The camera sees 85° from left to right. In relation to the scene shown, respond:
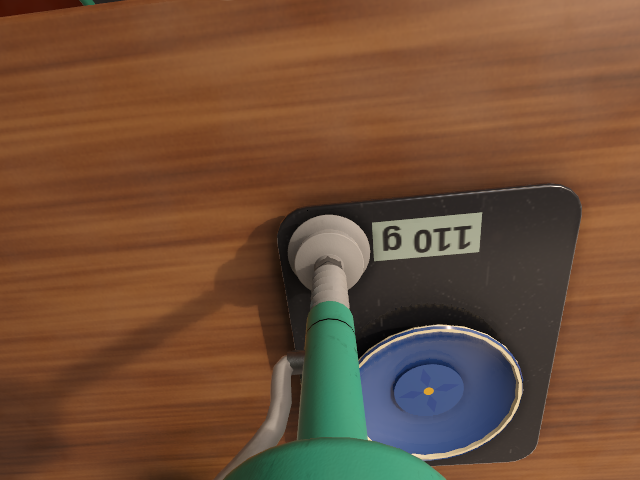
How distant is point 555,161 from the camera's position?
0.647 feet

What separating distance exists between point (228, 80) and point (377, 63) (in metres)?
0.08

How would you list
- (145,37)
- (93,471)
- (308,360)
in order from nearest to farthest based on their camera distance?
(308,360), (145,37), (93,471)

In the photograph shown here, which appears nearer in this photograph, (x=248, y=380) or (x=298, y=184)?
(x=298, y=184)

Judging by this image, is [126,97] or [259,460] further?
[126,97]

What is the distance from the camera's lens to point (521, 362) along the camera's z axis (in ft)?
0.76

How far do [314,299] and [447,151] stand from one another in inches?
4.65

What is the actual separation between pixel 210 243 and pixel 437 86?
0.16m

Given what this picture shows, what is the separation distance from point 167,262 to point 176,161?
0.07m

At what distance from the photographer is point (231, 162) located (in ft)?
0.66

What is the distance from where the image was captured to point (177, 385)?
0.27 meters

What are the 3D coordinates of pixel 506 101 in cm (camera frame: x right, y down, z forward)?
(9.9, -7.4, 18.5)

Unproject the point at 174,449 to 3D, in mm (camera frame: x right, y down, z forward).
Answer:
(-123, 178, 296)

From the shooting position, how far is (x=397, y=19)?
17.2 centimetres

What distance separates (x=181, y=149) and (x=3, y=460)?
33.2 cm

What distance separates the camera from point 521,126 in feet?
0.62

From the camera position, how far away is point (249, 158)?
0.654ft

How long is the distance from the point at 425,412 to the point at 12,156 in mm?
304

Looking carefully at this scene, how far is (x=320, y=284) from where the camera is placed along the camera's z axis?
0.15 m

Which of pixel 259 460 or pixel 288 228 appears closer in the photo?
pixel 259 460

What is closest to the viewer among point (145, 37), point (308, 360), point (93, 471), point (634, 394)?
point (308, 360)

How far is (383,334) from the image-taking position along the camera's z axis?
0.734ft

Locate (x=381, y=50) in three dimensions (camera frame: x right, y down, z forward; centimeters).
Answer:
(3.1, -9.6, 17.7)
